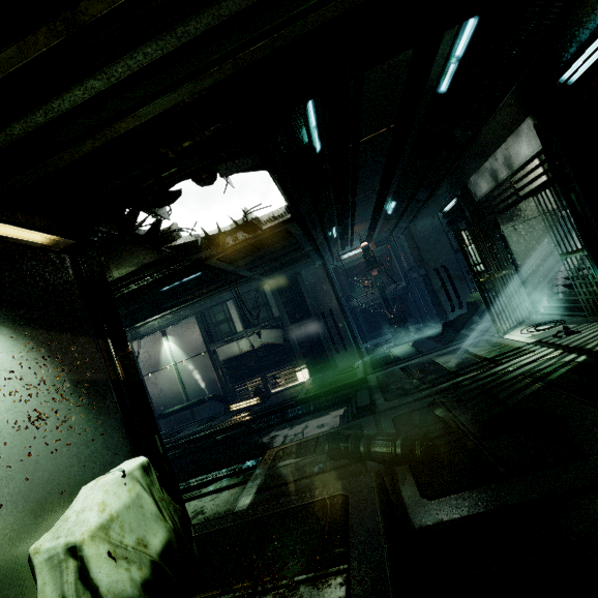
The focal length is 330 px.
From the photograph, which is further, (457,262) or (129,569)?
(457,262)

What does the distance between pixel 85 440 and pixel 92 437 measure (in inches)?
3.2

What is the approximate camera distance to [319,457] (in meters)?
5.46

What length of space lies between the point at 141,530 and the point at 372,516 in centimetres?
164

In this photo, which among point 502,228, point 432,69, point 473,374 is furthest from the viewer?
point 502,228

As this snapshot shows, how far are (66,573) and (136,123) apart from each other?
2.77 metres

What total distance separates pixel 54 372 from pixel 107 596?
1.79 meters

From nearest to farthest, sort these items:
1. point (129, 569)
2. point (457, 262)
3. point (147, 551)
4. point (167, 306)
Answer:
point (129, 569), point (147, 551), point (167, 306), point (457, 262)

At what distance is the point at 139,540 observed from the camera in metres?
2.12

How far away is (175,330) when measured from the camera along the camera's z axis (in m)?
14.8

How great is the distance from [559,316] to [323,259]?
7.72 m

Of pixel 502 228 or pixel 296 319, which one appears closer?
pixel 502 228

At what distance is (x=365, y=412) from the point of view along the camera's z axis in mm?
7644

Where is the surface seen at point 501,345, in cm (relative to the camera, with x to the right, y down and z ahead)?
(480, 111, 804)

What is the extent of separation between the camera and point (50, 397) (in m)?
2.67

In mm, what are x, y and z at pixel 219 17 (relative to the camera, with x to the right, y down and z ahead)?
(-414, -1464, 1730)

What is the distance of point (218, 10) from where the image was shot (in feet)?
5.57

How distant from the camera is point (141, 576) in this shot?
75.8 inches

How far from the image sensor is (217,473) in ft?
22.3

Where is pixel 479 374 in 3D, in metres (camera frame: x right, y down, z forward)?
(3.54, 1.49, 6.62)

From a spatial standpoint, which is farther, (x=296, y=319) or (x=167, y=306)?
(x=296, y=319)

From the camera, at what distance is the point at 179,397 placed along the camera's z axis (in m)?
14.7

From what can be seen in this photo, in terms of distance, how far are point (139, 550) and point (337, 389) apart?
8.57 metres
